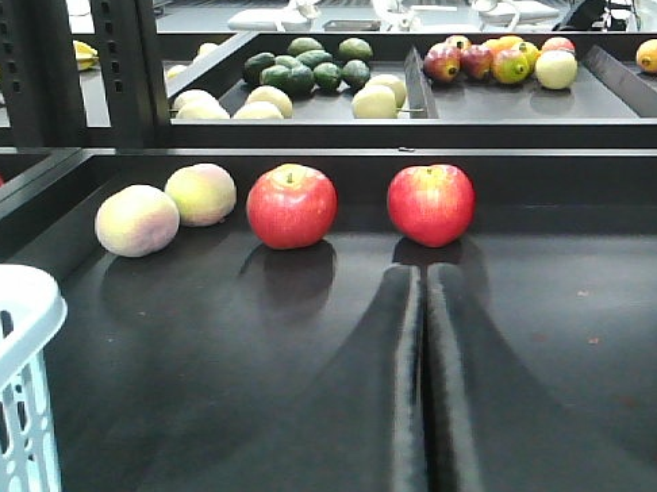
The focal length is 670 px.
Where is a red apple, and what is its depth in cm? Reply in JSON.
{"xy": [431, 199], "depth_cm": 72.1}
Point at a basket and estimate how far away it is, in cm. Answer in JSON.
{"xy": [29, 304], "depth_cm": 39.5}
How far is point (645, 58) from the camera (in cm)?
146.2
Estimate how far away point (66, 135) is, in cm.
91.6
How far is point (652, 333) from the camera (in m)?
0.599
